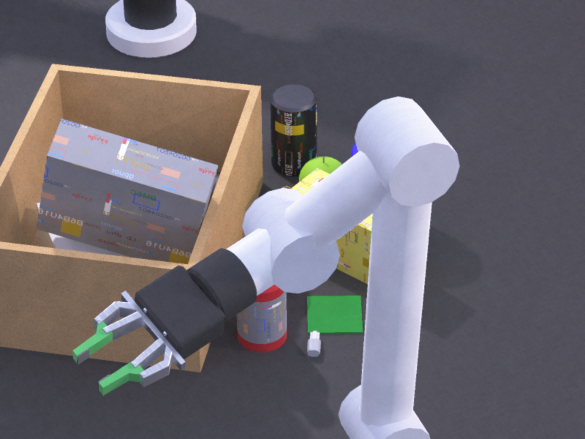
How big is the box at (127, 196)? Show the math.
Physical size ≈ 20.8 cm
Edges: (45, 172), (203, 219)
Size in pixels = √((203 - 45)² + (219 - 172)²) = 165 px
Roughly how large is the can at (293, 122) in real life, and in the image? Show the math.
Physical size ≈ 13.4 cm
Edges: (293, 84), (293, 176)
Size in pixels = 176 - 84 = 92 px
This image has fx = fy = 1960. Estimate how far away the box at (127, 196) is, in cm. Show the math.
Distance from the camera = focal length × physical size / size in pixels = 1960 × 20.8 / 165 = 247.1 cm
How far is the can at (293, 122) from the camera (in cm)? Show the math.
Distance from the camera = focal length × physical size / size in pixels = 1960 × 13.4 / 92 = 285.5 cm
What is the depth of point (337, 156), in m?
2.868
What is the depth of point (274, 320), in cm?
251.8
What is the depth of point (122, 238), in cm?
253.7
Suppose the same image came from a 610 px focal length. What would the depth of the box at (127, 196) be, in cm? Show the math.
Distance from the camera = focal length × physical size / size in pixels = 610 × 20.8 / 165 = 76.9 cm
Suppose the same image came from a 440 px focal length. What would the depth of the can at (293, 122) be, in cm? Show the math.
Distance from the camera = focal length × physical size / size in pixels = 440 × 13.4 / 92 = 64.1 cm
